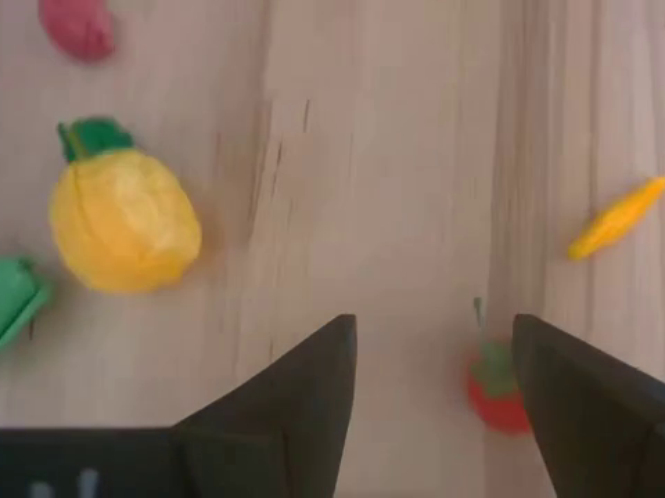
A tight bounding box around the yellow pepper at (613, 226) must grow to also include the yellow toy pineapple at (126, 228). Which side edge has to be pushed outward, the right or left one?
Left
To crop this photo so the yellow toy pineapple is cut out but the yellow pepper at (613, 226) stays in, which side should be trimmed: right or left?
Left
